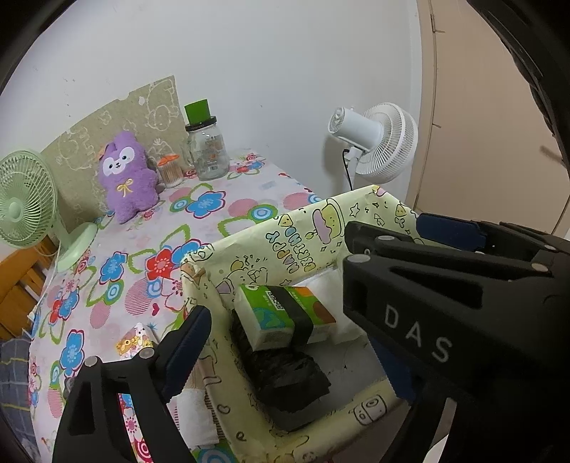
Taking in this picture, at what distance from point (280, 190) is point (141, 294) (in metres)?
0.297

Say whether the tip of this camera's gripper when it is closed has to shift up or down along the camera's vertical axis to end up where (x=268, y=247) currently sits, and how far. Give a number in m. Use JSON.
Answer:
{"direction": "up", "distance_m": 0.036}

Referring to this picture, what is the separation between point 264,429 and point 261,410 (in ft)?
0.080

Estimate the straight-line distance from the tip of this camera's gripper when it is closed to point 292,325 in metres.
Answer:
0.030

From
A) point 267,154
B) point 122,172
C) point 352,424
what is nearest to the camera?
point 352,424

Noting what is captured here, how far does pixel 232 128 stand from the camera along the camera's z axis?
0.549 metres

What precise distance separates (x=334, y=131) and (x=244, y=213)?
41.9 centimetres

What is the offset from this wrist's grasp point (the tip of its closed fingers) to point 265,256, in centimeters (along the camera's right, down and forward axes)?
(-1.9, -2.8, 5.5)

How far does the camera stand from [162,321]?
22.7cm

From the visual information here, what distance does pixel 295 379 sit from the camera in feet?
0.420

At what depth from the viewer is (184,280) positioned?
13.9 cm

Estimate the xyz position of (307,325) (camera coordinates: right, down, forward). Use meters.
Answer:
(0.015, 0.058, 0.159)

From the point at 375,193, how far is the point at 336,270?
8.8 cm

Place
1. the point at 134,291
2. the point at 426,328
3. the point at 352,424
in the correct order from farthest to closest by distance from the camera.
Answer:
the point at 134,291
the point at 352,424
the point at 426,328

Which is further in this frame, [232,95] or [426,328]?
[232,95]

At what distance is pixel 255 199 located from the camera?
0.385 meters

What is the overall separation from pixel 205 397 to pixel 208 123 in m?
0.474

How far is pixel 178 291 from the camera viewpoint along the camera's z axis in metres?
0.257

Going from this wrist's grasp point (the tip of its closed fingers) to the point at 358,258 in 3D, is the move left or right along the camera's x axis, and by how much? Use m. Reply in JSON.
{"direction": "right", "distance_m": 0.022}

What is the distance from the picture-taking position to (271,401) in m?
0.122

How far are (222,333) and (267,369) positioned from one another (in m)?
0.041

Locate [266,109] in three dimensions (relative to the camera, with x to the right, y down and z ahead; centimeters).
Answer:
(-6.2, -41.6, 55.8)

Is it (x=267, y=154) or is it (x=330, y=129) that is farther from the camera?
(x=267, y=154)

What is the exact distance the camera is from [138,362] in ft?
0.208

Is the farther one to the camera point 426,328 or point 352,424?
point 352,424

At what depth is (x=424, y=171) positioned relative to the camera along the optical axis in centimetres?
95.4

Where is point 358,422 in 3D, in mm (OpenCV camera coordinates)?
(32, 78, 71)
